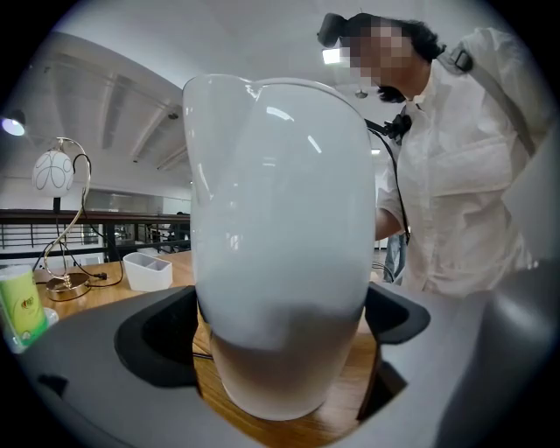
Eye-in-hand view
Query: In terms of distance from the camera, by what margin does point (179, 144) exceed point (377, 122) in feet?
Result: 3.3 ft
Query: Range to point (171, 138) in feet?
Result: 9.7 ft
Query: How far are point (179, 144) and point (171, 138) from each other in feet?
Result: 1.3 ft
